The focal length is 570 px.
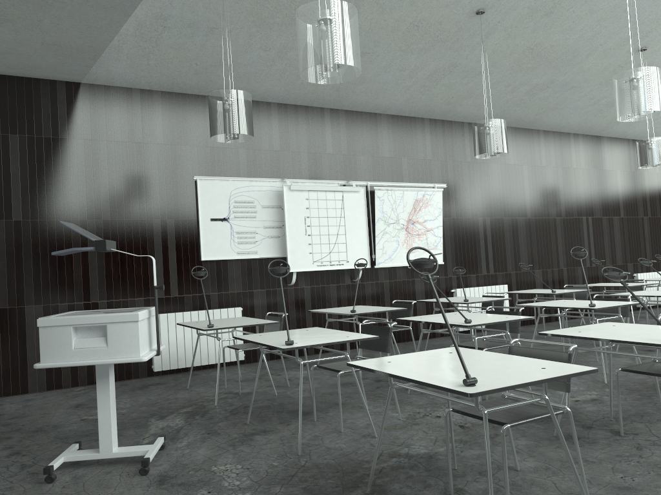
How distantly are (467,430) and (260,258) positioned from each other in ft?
12.5

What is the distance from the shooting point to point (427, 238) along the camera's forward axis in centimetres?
821

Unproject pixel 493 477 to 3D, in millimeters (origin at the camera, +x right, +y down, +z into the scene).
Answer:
(848, 1198, 2980)

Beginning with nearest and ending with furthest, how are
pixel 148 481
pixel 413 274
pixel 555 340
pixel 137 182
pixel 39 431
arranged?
pixel 148 481, pixel 39 431, pixel 137 182, pixel 555 340, pixel 413 274

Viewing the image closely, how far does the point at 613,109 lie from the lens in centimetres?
948

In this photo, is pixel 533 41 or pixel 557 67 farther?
pixel 557 67

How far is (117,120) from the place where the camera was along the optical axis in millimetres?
6359

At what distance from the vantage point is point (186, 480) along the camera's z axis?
317cm

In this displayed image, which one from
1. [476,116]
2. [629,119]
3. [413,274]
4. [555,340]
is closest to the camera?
[629,119]

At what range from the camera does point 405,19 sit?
20.6ft

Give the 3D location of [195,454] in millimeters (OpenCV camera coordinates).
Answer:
(-848, 1304, 3609)

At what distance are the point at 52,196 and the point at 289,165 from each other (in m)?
2.79

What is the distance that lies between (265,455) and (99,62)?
178 inches

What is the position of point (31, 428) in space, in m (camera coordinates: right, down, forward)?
(-2.30, 1.40, 4.41)

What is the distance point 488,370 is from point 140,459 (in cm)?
230

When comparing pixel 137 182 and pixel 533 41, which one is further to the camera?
pixel 533 41

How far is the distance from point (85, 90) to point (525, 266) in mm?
5689

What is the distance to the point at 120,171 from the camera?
20.7 ft

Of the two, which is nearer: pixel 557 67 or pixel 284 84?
pixel 284 84

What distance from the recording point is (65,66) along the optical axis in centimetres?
540

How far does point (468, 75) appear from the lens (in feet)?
25.0

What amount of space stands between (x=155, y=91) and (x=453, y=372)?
540 centimetres

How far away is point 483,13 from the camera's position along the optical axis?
6.42 metres
